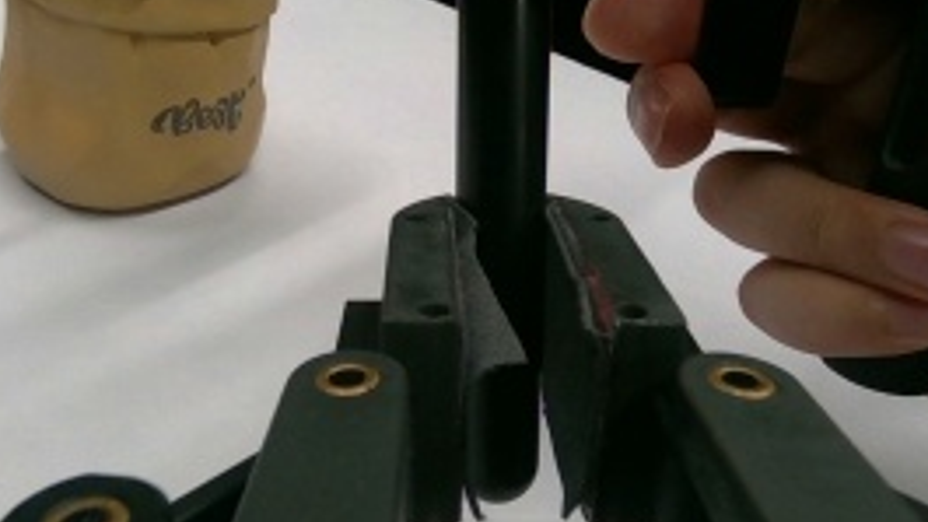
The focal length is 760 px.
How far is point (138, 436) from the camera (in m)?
0.172
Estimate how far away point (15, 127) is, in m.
0.227
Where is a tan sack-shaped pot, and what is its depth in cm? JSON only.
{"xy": [127, 96], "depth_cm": 21.6}
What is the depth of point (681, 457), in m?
0.066
